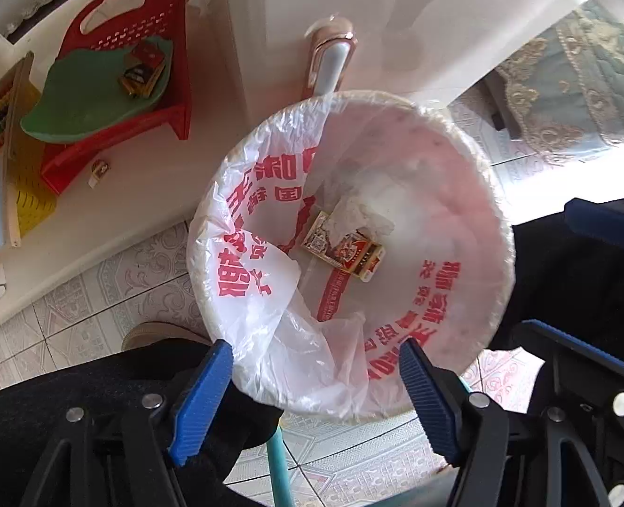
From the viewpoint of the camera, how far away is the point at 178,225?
1.384ft

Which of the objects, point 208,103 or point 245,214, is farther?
point 208,103

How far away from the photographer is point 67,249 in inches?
11.77

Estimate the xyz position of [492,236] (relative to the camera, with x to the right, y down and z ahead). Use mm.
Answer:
(158, -17, 218)

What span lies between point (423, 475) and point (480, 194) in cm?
60.7

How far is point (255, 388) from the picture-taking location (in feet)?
0.587

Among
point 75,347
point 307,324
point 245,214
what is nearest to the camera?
point 245,214

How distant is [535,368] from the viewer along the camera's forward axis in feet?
1.653

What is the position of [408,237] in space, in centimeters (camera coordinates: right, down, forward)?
(12.3, -2.1, 35.4)

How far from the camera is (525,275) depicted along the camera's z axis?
9.93 inches

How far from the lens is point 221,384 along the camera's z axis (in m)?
0.095

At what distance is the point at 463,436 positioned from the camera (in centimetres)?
5.8

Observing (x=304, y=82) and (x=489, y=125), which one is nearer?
(x=304, y=82)

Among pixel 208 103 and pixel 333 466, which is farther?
pixel 333 466

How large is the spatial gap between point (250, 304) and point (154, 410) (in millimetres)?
153

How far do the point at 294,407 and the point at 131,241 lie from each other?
30.1cm

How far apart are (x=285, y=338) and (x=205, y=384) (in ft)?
0.502

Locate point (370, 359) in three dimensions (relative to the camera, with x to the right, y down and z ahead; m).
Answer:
(0.058, 0.104, 0.268)

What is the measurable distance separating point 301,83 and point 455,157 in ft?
0.450

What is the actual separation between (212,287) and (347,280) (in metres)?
0.264

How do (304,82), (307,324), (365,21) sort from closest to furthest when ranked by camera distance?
(365,21) → (304,82) → (307,324)

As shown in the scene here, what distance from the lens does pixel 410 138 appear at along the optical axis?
228 mm

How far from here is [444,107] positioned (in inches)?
13.83
